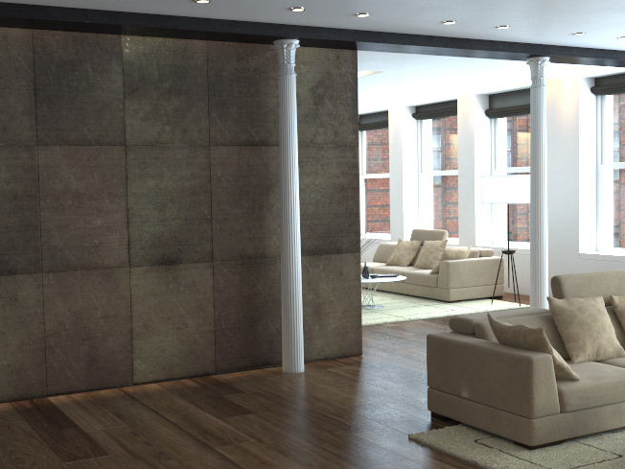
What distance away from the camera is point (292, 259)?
742 cm

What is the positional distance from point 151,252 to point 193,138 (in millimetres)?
1038

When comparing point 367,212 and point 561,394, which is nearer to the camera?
point 561,394

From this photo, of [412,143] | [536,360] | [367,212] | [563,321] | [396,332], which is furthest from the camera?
[367,212]

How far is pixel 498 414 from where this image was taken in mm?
5349

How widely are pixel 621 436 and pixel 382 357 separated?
2973 mm

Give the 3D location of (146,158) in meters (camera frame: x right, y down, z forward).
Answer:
(-1.39, -0.63, 7.02)

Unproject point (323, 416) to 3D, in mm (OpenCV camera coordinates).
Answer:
(77, 1289, 6023)

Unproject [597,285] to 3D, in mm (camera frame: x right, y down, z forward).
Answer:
(2099, 375, 6388)

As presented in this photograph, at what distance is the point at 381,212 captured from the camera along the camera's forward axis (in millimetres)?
16022

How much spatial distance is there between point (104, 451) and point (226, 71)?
11.6 feet

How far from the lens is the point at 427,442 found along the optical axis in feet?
17.5

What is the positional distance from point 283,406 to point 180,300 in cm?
147

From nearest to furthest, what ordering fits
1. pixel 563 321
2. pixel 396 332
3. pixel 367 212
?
1. pixel 563 321
2. pixel 396 332
3. pixel 367 212

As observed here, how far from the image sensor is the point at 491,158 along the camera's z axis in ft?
44.0

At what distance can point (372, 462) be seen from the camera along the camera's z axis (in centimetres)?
500

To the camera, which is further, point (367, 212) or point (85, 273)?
point (367, 212)

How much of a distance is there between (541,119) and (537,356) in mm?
4287

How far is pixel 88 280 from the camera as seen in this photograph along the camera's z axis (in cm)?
681

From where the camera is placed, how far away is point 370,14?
6887mm

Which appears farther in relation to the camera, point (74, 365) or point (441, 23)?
point (441, 23)

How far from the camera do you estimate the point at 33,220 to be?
21.6 feet

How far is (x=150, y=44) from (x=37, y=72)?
3.18ft
